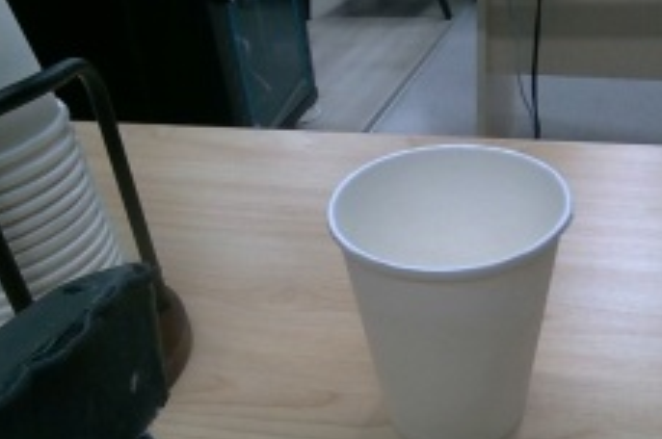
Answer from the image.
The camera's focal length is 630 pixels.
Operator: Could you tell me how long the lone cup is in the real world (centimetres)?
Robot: around 10.6 centimeters
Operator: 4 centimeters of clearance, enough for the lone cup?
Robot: no
